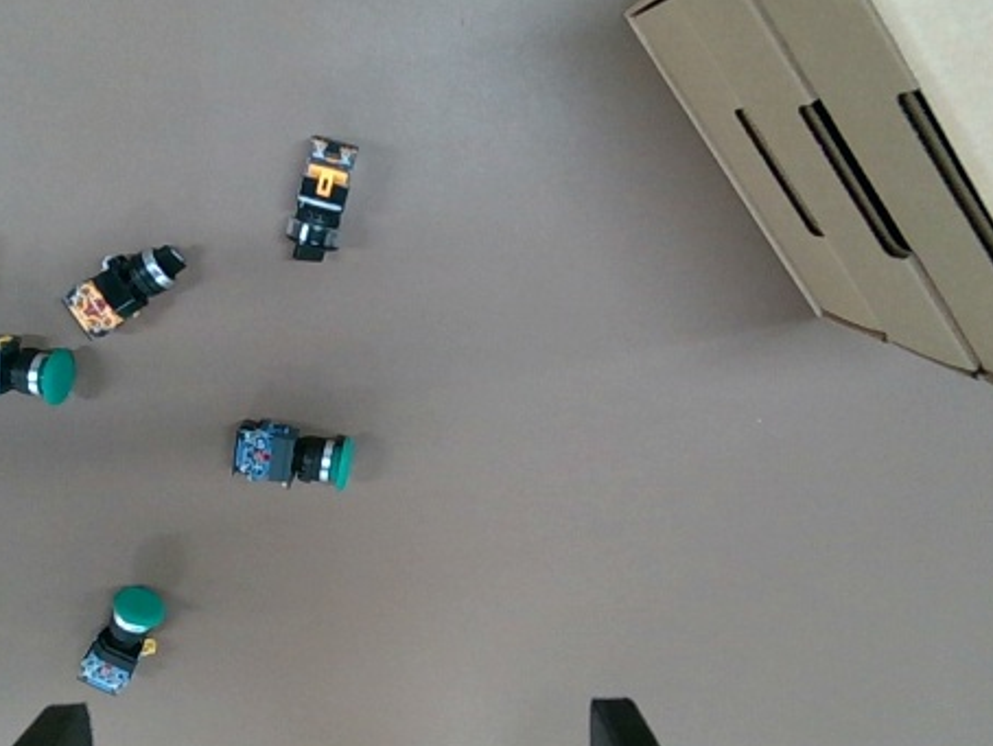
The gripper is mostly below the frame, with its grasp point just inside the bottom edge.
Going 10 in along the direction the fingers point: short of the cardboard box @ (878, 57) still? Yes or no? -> No.
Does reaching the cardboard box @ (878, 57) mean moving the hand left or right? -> The cardboard box @ (878, 57)? right.
